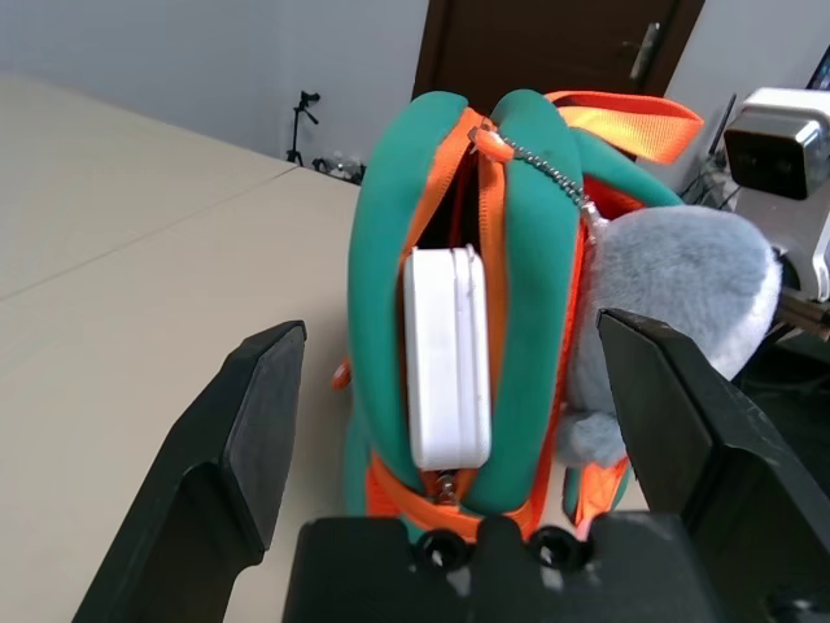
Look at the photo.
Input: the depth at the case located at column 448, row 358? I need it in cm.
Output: ~18.7 centimeters.
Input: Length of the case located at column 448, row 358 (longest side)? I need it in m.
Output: ~0.083 meters.
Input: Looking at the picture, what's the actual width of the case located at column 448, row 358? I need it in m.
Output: ~0.030 meters.
